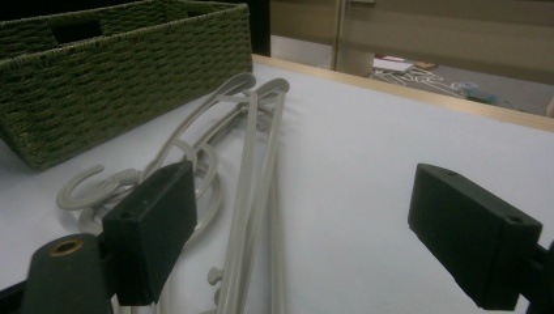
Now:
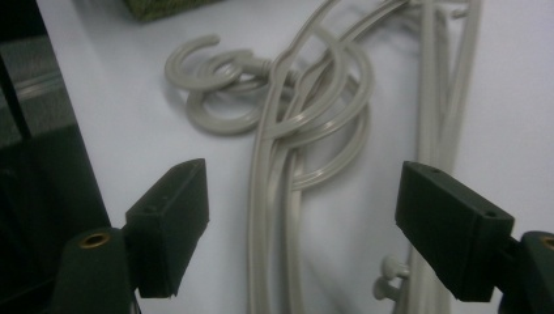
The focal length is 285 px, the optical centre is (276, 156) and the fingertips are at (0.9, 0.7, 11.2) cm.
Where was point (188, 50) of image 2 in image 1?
[78, 180]
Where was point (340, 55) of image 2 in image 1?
[193, 159]
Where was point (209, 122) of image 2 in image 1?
[98, 229]
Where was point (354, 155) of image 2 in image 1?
[215, 211]
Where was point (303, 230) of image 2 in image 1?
[179, 285]
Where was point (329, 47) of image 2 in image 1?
[186, 154]
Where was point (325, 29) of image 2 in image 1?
[184, 140]
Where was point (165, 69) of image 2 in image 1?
[56, 200]
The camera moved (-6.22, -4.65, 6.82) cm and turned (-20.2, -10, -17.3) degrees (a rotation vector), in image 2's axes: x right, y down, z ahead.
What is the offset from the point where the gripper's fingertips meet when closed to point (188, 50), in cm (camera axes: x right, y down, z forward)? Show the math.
Same point in image 1: (78, 180)
Lens distortion: small
With the camera's turn undone = (78, 180) rotated by (20.2, 10, 17.3) degrees = (151, 30)
Parallax in x = 151 − 188 = -37 px
Pixels from centre = 151 − 276 = -125 px
Depth = (focal length × move right − pixels from centre × move ahead) / parallax = (285 × (-6.22) − (-125) × 6.82) / (-37) = (-1772.7 − (-852.5)) / (-37) = -920.2 / (-37) = 24.9 cm
Right of the camera = (x − centre x) × depth / focal length = (188 − 276) × 24.9 / 285 = -7.7 cm
Down from the camera = (y − centre y) × depth / focal length = (50 − 156) × 24.9 / 285 = -9.3 cm
Offset = (right, down, depth) − fingertips = (-7.7, -9.3, 24.9) − (0.9, 0.7, 11.2) = (-8.6, -10.0, 13.7) cm
Would the fingertips close on that exact spot? no
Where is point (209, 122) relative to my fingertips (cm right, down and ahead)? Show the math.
Same point in image 1: (98, 229)
Lens distortion: small
With the camera's turn undone = (98, 229) rotated by (20.2, 10, 17.3) degrees = (162, 82)
Parallax in x = 162 − 209 = -47 px
Pixels from centre = 162 − 276 = -114 px
Depth = (focal length × move right − pixels from centre × move ahead) / parallax = (285 × (-6.22) − (-114) × 6.82) / (-47) = (-1772.7 − (-777.48)) / (-47) = -995.22 / (-47) = 21.2 cm
Right of the camera = (x − centre x) × depth / focal length = (209 − 276) × 21.2 / 285 = -5.0 cm
Down from the camera = (y − centre y) × depth / focal length = (122 − 156) × 21.2 / 285 = -2.5 cm
Offset = (right, down, depth) − fingertips = (-5.0, -2.5, 21.2) − (0.9, 0.7, 11.2) = (-5.9, -3.2, 10.0) cm
Would the fingertips close on that exact spot? no
